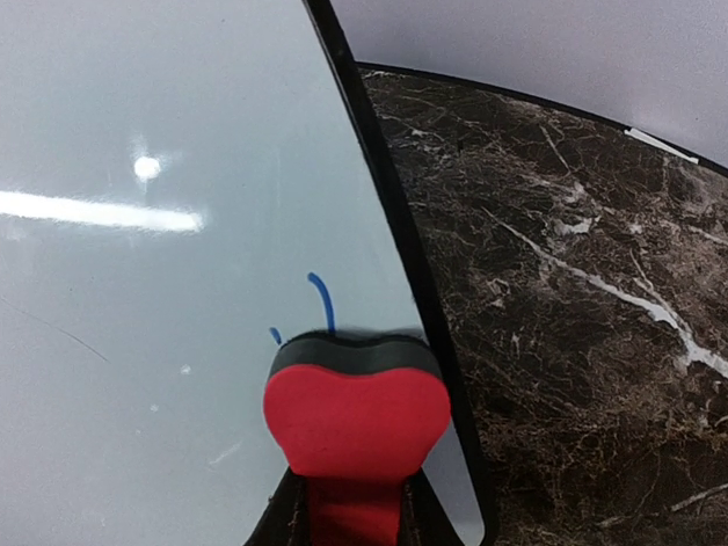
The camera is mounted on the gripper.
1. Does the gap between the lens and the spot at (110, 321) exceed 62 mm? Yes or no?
yes
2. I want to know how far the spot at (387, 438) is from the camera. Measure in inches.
about 3.1 in
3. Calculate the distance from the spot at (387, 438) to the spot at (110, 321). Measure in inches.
about 2.8 in
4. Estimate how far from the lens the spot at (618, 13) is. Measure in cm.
about 19.8 cm
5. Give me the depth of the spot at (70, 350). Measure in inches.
about 3.3 in
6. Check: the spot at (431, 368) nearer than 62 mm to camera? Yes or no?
no
